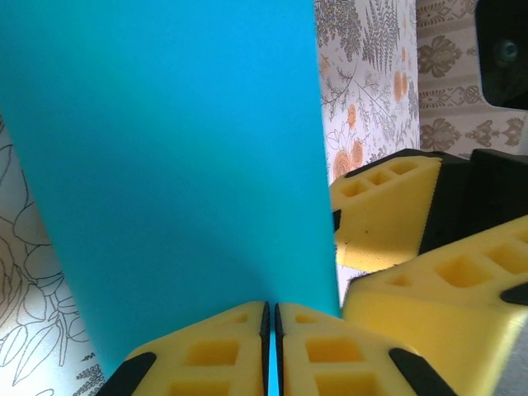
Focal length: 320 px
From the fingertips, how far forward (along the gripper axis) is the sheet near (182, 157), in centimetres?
Looks like 0.6 centimetres.

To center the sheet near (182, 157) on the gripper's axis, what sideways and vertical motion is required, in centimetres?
It's 2.3 centimetres to the left and 4.6 centimetres up in the gripper's frame.

